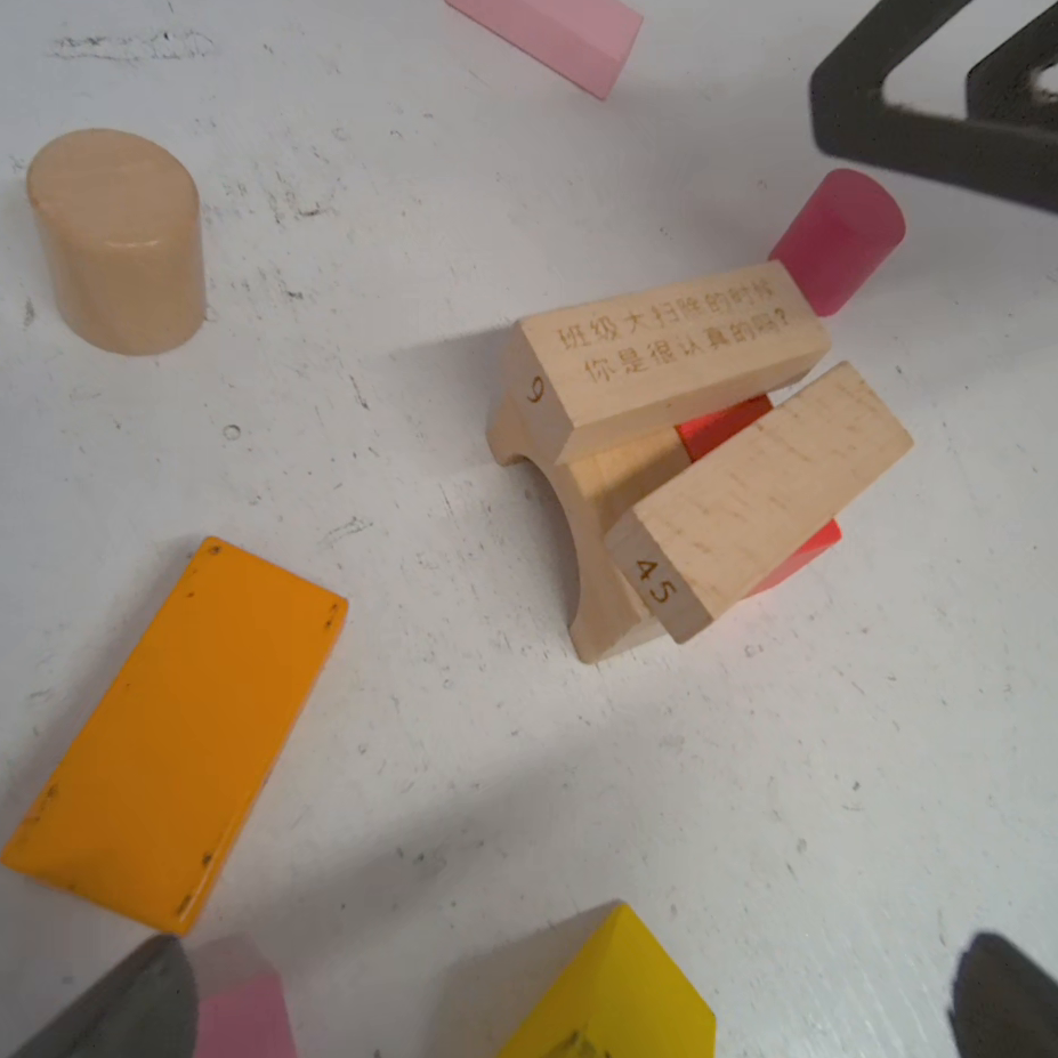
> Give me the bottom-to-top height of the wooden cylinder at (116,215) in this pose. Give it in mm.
31
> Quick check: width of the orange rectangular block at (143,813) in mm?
29
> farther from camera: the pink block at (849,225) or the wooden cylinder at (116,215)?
pink block
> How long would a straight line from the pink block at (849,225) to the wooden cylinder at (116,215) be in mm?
197
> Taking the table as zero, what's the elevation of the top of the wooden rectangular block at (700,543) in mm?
42
